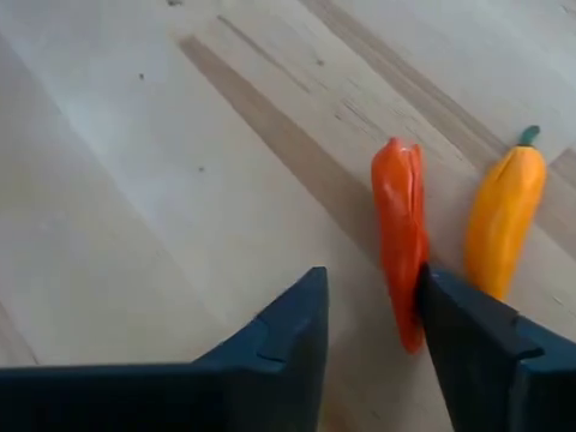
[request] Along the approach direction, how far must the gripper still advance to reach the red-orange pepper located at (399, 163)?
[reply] 0.8 cm
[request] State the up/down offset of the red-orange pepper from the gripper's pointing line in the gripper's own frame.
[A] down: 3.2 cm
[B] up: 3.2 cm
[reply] B
